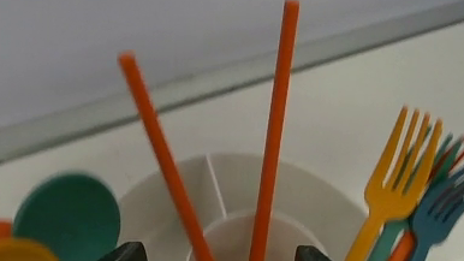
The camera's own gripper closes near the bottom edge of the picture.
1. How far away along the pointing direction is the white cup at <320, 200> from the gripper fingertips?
about 0.072 m
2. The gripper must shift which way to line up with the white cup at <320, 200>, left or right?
right
